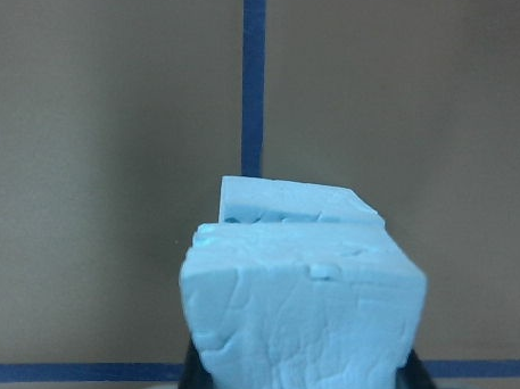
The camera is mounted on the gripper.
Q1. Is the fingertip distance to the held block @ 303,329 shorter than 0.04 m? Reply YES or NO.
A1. YES.

